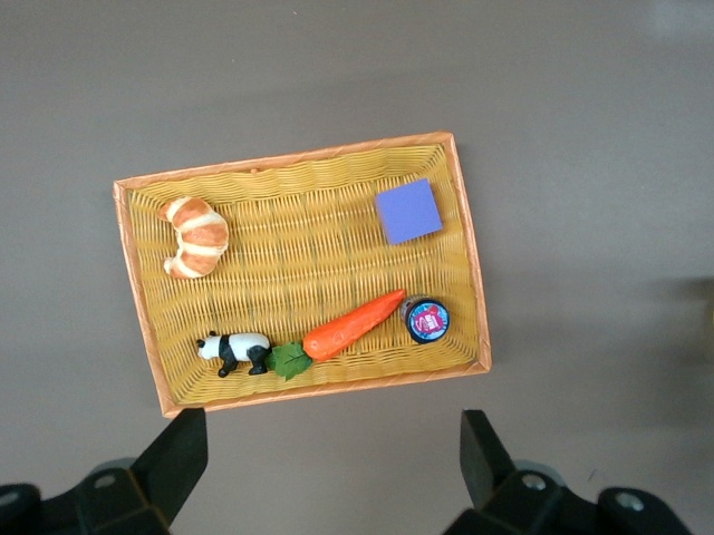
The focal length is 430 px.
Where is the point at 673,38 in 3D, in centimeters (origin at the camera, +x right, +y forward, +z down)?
(39.8, 54.7, -29.8)

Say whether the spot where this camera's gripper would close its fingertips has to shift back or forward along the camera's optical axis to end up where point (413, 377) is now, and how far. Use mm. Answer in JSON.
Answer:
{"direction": "forward", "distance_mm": 340}

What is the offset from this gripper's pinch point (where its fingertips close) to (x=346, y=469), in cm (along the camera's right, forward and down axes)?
(-0.9, 41.3, 20.3)

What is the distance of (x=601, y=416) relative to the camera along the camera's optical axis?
0.577 metres

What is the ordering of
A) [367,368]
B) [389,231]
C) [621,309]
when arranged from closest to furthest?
[389,231] < [367,368] < [621,309]

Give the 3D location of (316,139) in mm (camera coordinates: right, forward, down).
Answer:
(-57, 551, -169)

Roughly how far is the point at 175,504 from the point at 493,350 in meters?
0.501

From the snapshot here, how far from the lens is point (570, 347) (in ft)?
1.874

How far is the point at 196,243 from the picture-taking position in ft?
1.654

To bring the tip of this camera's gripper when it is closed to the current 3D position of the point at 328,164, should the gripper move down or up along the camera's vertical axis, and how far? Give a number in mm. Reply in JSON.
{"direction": "up", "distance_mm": 188}

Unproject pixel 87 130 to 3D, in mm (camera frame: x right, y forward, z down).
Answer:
(-348, 546, -180)

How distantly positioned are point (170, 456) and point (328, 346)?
1.332 ft

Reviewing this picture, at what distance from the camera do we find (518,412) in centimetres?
57.5

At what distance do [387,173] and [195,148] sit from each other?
247 millimetres

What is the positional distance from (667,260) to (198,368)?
0.629 m

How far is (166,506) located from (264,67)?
0.538m

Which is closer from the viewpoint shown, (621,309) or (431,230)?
(431,230)

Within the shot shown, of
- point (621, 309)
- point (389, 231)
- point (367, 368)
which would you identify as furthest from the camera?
point (621, 309)

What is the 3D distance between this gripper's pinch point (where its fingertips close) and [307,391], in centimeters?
35.2

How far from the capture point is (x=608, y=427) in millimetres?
578

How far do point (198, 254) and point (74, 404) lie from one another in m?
0.277

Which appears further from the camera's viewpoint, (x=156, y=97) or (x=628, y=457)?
(x=628, y=457)

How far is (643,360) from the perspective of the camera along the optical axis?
22.56 inches

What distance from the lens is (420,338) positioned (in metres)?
0.475

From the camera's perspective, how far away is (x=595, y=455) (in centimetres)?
58.0

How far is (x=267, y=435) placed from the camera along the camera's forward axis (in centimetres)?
57.3

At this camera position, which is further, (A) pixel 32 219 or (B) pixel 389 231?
(A) pixel 32 219
